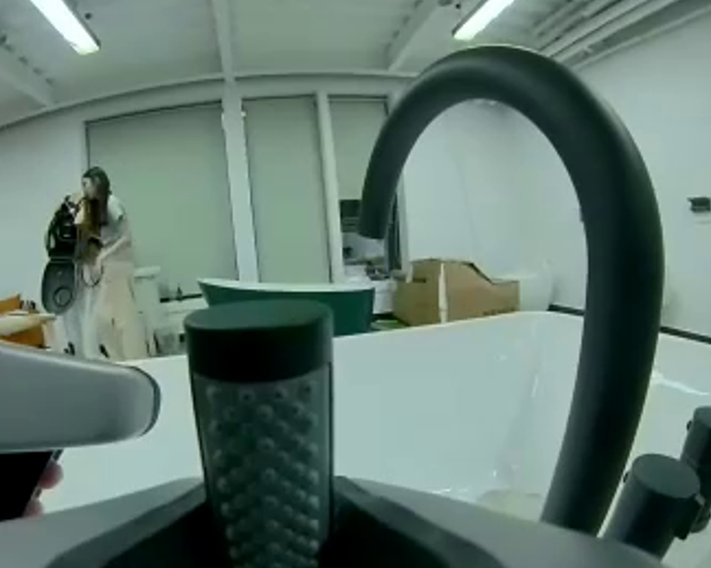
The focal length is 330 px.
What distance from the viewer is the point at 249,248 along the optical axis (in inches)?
130.47

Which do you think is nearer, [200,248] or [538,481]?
[538,481]

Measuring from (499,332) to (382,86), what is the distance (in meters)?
3.614

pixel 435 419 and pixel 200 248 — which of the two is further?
pixel 200 248

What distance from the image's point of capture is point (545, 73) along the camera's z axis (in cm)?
11.0

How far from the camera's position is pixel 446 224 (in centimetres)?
388.6

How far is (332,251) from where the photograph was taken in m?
3.591

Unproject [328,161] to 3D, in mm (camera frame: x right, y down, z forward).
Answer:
(-260, -1314, 3458)

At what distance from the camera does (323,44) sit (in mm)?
3001

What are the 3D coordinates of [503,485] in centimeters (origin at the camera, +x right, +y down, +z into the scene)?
(44.8, 56.0, 84.9)

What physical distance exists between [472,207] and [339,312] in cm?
257.9

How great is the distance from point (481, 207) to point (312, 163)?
81.13 inches

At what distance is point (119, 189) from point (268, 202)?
65.70 inches

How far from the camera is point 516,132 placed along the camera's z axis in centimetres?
390.2

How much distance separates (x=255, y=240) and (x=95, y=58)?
2458mm

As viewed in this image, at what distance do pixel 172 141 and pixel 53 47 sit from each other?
150.8 centimetres

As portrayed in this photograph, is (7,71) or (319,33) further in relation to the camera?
(319,33)

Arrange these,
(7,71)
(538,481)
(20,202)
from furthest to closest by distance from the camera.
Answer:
(20,202), (7,71), (538,481)

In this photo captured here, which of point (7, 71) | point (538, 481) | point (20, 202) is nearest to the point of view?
point (538, 481)

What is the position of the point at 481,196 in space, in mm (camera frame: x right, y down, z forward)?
(1536, -1053, 3995)

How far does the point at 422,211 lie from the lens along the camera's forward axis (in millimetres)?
3794

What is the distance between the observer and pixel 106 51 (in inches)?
85.12

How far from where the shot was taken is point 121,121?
287.6 centimetres
